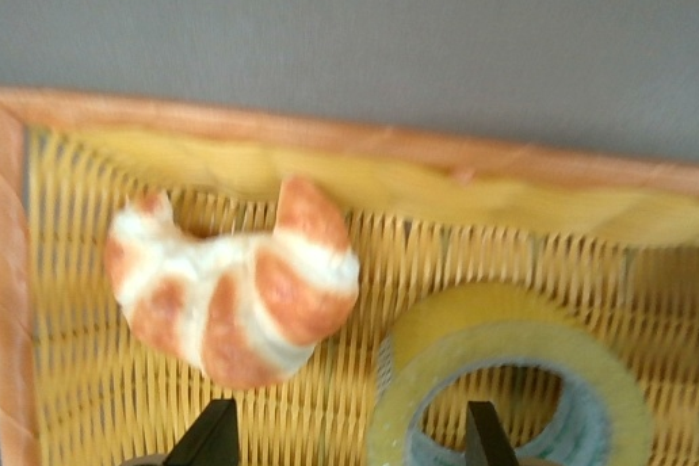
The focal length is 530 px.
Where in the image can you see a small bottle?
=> Not in frame
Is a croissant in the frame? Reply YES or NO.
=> YES
